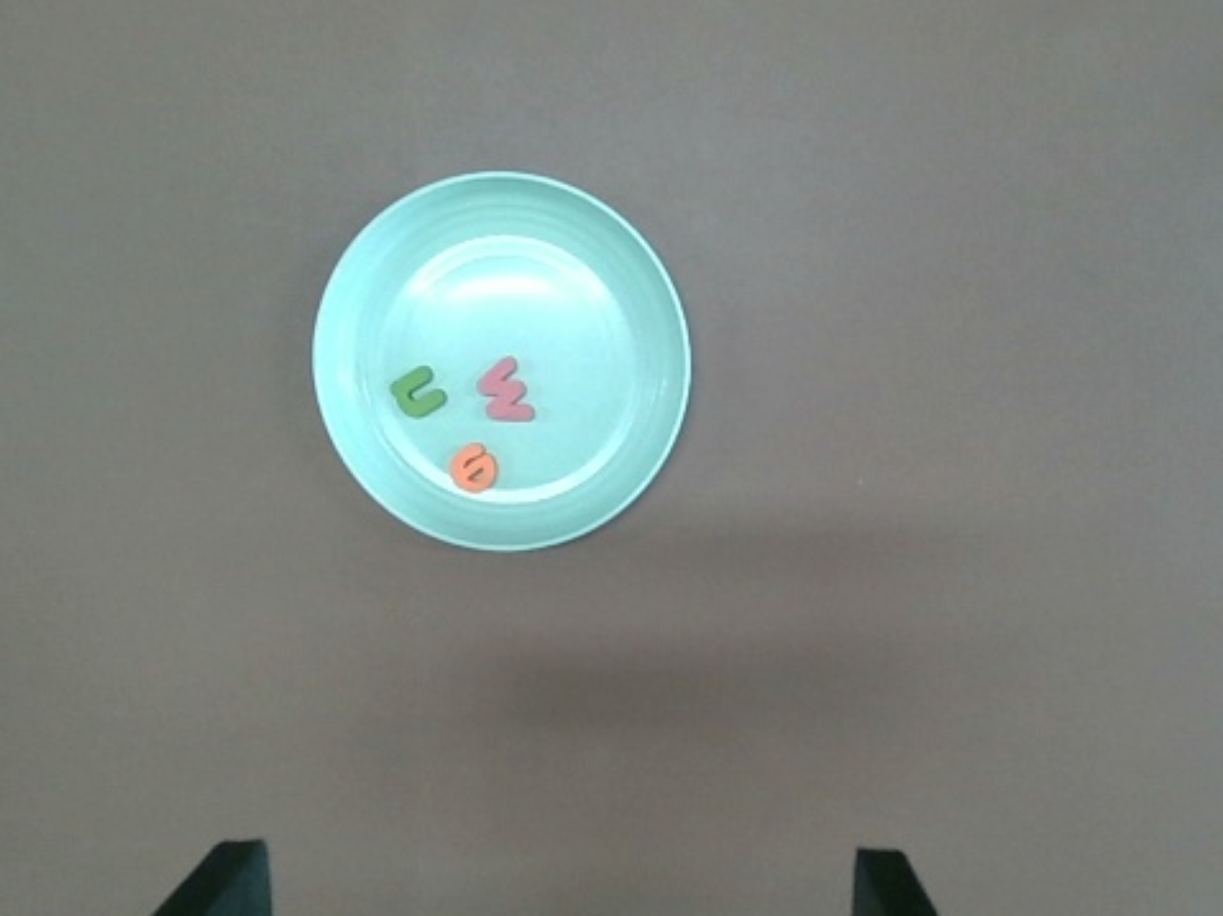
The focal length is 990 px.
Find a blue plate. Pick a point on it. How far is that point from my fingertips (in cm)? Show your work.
Where the fingertips would meet: pixel (570, 868), depth ≈ 16.4 cm
Blue plate: pixel (502, 351), depth ≈ 54.1 cm
Ahead = object depth - fingertip depth = 54.1 - 16.4 = 37.7 cm
Right of the fingertips ≈ -6.2 cm
Down from the fingertips ≈ -14.5 cm
Straight-line distance = √(ahead² + right² + down²) = √(37.7² + (-6.2)² + (-14.5)²) = 40.9 cm
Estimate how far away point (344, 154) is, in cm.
52.8
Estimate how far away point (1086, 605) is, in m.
0.571
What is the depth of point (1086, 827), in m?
0.592
